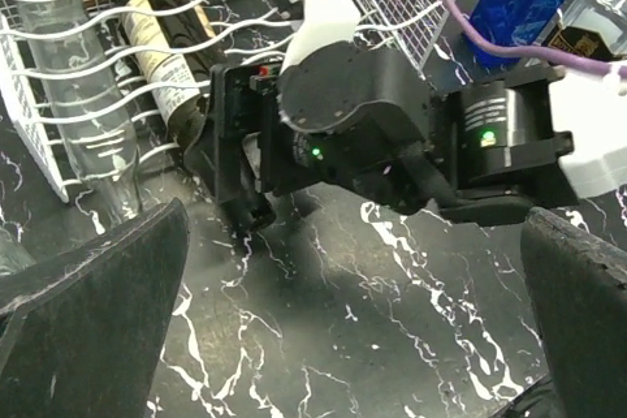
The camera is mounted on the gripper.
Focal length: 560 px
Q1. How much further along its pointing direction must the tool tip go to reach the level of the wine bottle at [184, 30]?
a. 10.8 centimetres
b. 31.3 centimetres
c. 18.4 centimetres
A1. b.

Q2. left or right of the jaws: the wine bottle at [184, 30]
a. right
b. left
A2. b.

